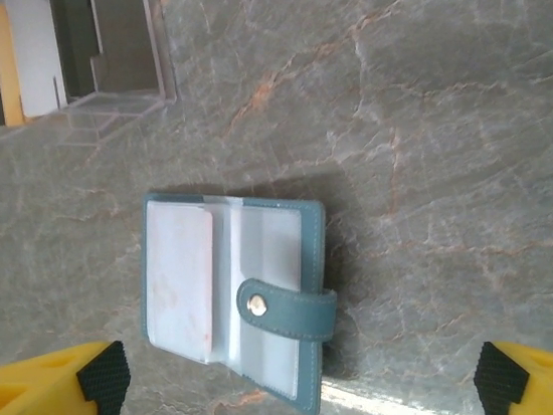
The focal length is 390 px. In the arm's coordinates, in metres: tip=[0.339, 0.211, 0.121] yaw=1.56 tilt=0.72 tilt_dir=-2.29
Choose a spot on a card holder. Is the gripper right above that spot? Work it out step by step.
Card holder: pixel (279, 323)
Going straight down, the gripper lands at: (425, 285)
Gap right in the image ≈ -0.052 m
Gap up in the image ≈ -0.015 m
Image right, in the arm's axes = (cos(yaw), sin(yaw)) = (cos(1.56), sin(1.56)) = (0.011, 1.000)
Image up, in the arm's axes = (-sin(yaw), cos(yaw)) = (-1.000, 0.011)
Move = gap right * image right + gap up * image up = -0.052 * (0.011, 1.000) + (-0.015) * (-1.000, 0.011) = (0.014, -0.052) m
Target = tip + move = (0.339, 0.211) + (0.014, -0.052) = (0.353, 0.159) m
Length of the move = sqrt(0.014^2 + (-0.052)^2) = 0.054 m
Lined up (within 0.02 m)? 0.054 >= 0.02, so no
